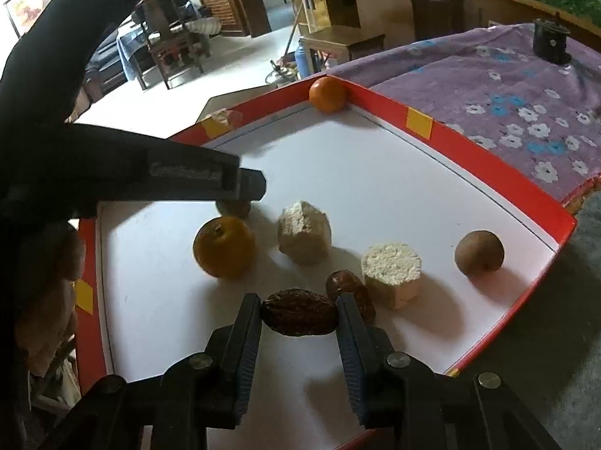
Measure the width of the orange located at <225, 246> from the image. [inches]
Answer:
about 1.3in
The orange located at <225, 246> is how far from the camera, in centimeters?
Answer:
about 14.6cm
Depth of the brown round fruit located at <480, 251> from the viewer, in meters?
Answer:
about 0.124m
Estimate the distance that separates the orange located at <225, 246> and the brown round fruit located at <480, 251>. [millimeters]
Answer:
about 124mm
